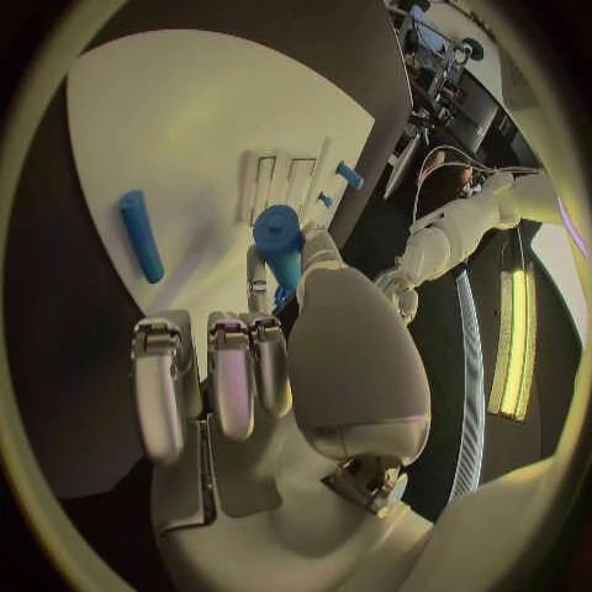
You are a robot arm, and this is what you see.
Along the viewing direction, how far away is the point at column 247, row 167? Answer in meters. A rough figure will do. Roughly 0.12 m.
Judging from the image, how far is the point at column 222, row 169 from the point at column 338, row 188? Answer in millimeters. Close to 248 mm.
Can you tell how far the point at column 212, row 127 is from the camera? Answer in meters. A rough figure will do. 0.08 m, roughly.
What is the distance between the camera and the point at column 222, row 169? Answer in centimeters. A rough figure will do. The camera is 10 cm from the point at column 222, row 169.
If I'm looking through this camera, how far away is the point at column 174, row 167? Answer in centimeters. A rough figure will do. About 8 cm from the camera.
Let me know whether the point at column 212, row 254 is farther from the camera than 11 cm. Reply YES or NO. YES
